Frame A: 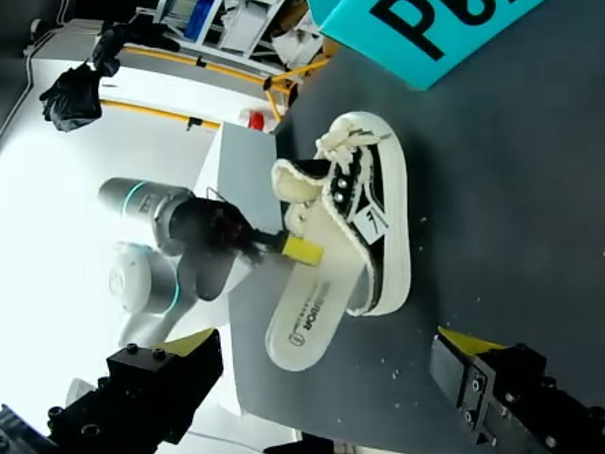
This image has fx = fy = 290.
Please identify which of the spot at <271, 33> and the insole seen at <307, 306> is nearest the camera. insole seen at <307, 306>
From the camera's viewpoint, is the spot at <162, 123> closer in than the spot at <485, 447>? no
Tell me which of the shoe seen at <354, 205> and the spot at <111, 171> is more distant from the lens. spot at <111, 171>
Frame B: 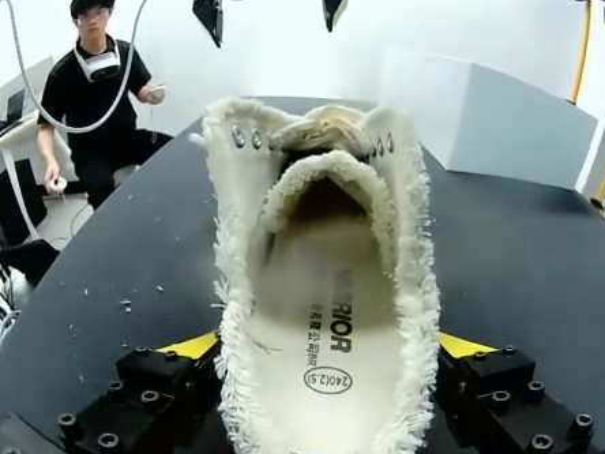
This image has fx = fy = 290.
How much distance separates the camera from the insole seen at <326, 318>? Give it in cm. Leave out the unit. 11.3
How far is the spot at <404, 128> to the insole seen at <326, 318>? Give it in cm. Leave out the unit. 8.2
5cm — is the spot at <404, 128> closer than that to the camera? no
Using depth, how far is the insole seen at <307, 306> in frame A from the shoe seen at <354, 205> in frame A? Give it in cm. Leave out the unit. 11.2
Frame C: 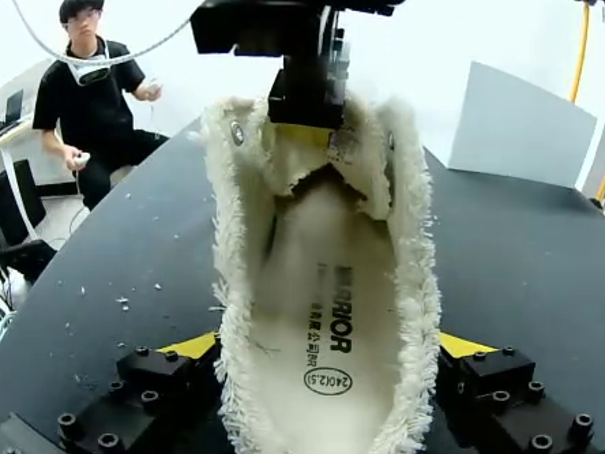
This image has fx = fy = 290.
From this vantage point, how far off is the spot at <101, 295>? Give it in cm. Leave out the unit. 14.6
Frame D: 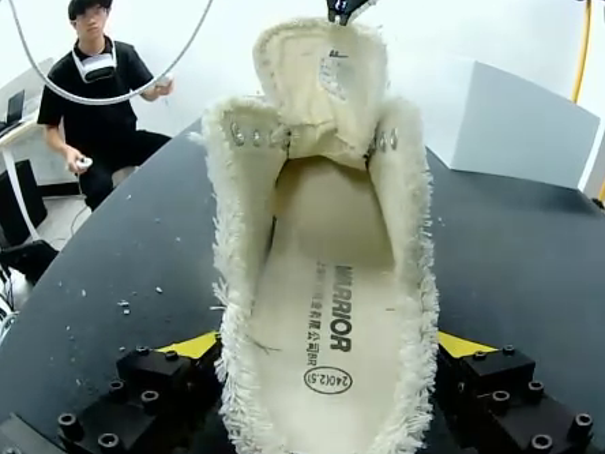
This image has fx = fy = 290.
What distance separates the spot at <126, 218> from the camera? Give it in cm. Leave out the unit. 21.6
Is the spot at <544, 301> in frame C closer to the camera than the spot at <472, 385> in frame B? no
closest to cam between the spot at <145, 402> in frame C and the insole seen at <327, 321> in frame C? spot at <145, 402> in frame C
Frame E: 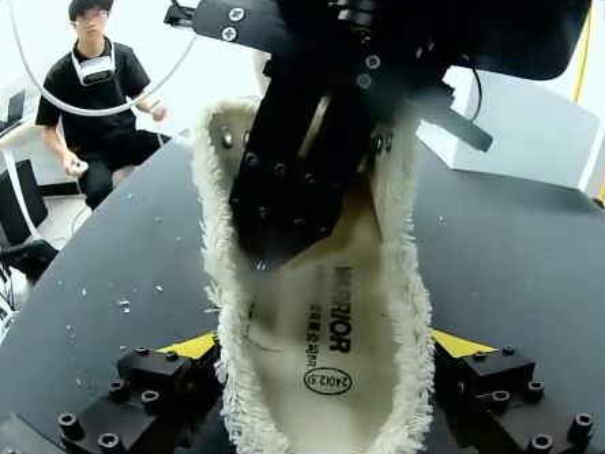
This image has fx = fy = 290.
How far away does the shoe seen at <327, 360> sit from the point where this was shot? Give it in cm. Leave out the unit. 9.8
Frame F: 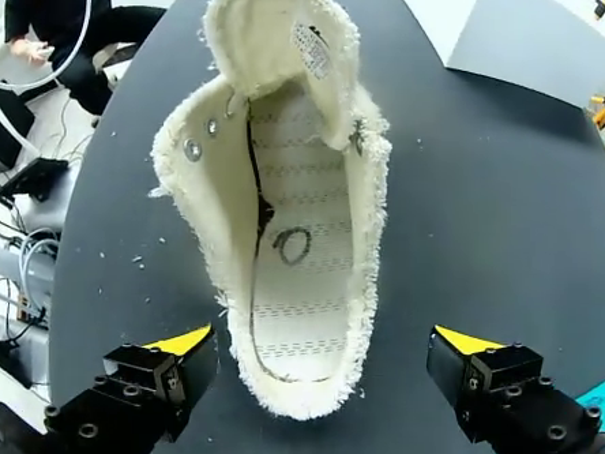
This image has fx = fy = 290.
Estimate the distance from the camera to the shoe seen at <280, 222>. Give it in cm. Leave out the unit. 18.5
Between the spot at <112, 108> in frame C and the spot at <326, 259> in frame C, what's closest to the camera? spot at <326, 259> in frame C
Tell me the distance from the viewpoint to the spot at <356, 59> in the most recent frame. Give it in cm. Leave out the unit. 8.5
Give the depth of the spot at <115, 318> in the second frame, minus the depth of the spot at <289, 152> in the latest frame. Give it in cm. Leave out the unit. -7.1
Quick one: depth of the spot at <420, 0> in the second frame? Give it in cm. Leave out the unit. 99.1
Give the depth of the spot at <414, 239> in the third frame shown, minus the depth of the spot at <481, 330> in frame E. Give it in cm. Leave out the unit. -4.0
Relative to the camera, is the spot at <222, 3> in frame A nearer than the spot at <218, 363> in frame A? no
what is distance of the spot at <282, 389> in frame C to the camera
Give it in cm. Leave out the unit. 9.4
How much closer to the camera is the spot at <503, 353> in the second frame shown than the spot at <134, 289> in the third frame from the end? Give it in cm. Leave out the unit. 8.7
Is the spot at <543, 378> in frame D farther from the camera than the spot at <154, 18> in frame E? no
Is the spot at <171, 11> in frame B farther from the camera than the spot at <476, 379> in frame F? yes
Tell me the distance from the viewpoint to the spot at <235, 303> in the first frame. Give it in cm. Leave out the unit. 79.5
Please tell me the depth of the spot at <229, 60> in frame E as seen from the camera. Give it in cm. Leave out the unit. 136.1
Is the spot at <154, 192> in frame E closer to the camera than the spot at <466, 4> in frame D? yes
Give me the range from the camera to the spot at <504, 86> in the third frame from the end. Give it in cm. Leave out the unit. 24.6
